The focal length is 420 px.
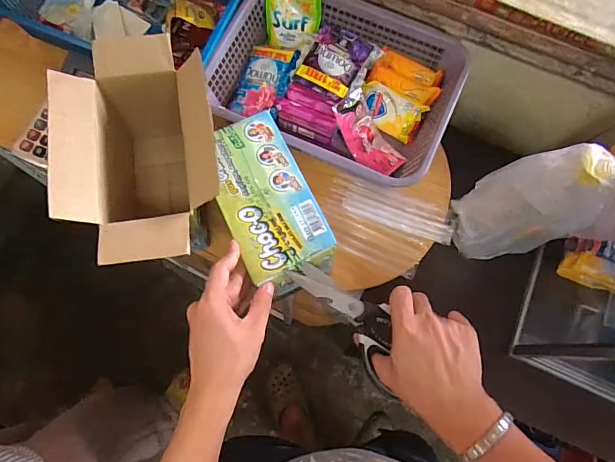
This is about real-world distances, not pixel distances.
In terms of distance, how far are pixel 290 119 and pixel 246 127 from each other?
136 mm

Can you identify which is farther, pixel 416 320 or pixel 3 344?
pixel 3 344

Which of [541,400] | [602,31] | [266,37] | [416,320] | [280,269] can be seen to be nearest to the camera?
[416,320]

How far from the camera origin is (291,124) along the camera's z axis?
65.8cm

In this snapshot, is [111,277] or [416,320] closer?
[416,320]

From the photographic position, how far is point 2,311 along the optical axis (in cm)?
125.7

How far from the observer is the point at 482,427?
35.9 cm

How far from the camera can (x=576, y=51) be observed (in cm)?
60.4

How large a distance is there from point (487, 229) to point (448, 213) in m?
0.083

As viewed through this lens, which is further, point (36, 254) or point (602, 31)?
point (36, 254)

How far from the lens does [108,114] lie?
1.841ft

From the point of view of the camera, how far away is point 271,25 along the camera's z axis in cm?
69.1

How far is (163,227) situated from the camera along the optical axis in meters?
0.473

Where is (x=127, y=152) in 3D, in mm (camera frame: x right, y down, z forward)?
(-268, -116, 629)

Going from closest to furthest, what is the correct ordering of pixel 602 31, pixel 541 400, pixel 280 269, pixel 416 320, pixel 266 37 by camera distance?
pixel 416 320 → pixel 280 269 → pixel 602 31 → pixel 266 37 → pixel 541 400

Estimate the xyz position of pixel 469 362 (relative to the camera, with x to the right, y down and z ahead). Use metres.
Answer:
(0.150, 0.121, 0.391)

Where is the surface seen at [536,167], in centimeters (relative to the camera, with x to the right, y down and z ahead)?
(24.0, -6.6, 44.4)

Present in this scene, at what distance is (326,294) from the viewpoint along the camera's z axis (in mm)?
455

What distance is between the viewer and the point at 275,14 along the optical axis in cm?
68.4

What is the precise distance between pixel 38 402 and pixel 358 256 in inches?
45.03

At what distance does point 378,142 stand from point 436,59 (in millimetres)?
158

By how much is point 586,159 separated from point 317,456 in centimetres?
42.1

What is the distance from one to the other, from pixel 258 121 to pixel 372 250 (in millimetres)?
245
